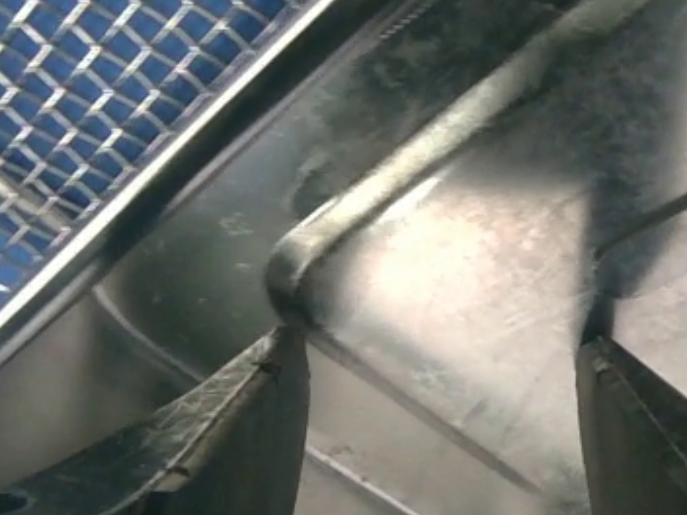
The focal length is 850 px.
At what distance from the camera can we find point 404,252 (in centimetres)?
13.9

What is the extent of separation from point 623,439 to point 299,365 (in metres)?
0.057

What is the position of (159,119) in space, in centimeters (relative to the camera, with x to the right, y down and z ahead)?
(-2.7, -2.1, 13.2)

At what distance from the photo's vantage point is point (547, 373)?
15.4 centimetres

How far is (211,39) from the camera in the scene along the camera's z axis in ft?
0.397

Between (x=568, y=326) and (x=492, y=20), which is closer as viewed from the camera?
(x=492, y=20)

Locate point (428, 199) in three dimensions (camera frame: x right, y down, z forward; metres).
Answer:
(0.014, -0.009, 0.131)

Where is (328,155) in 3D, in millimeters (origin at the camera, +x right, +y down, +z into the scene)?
(-2, -15, 128)

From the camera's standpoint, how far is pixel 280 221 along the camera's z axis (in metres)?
0.139

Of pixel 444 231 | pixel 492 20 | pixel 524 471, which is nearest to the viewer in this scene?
pixel 492 20

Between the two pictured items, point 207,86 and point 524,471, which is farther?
point 524,471

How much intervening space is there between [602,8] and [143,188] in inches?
2.49

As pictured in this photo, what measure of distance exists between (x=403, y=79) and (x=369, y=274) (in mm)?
38

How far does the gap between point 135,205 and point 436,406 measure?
9.9cm

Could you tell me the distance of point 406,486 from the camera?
0.183 metres

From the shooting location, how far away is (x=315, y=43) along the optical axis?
0.072 metres

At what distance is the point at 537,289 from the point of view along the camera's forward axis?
14.0 centimetres

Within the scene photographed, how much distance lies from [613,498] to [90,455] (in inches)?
2.51

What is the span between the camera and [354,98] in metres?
0.121

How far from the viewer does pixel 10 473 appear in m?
0.134

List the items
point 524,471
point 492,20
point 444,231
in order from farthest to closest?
point 524,471 → point 444,231 → point 492,20

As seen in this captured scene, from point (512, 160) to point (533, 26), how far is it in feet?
0.071
